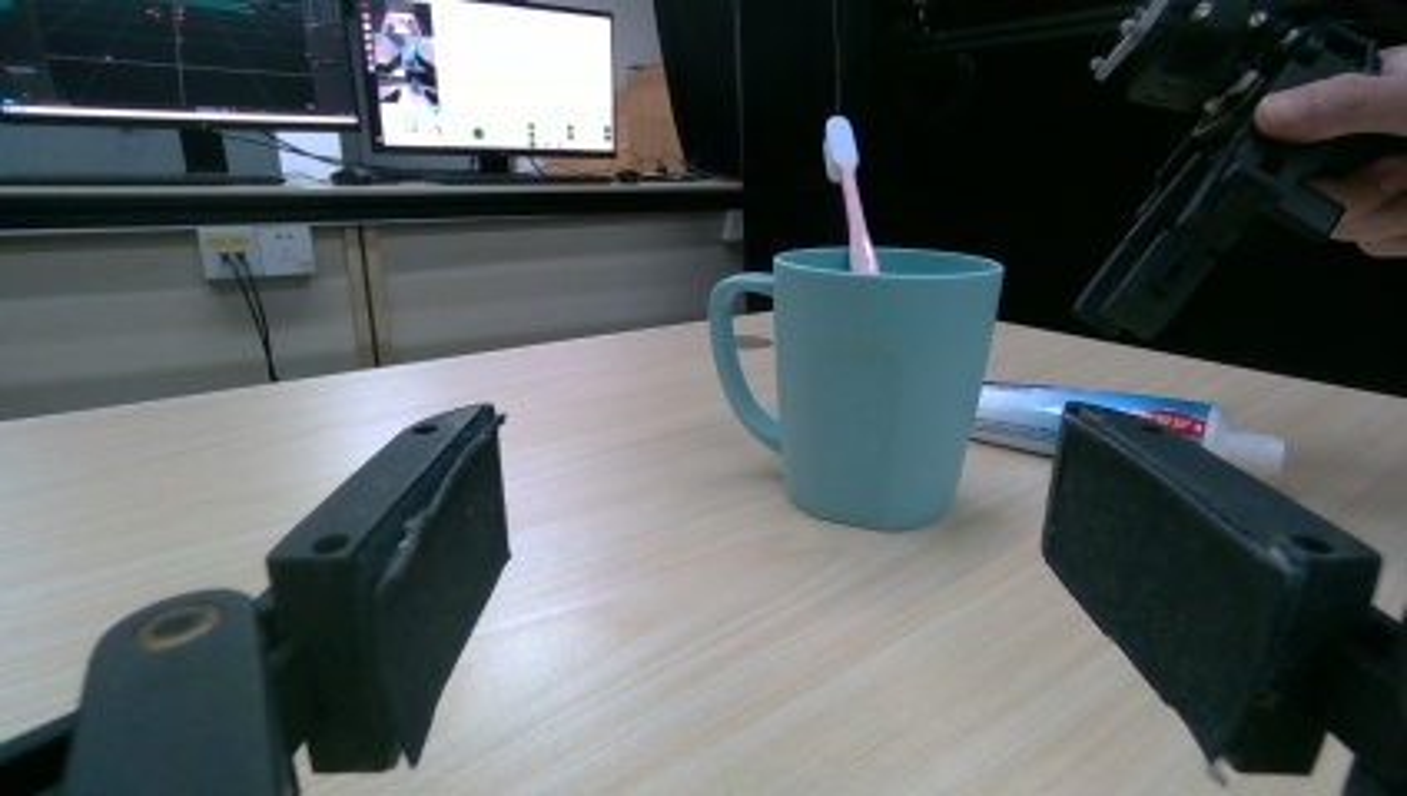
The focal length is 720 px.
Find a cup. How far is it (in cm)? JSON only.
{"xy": [881, 333], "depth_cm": 24.9}
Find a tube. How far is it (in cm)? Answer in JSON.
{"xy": [1017, 406], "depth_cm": 35.6}
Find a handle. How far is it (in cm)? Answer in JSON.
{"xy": [744, 283], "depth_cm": 30.2}
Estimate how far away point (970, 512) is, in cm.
29.7
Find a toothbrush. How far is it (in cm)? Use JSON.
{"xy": [837, 147], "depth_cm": 33.3}
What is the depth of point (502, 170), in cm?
184.4
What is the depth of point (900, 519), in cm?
27.8
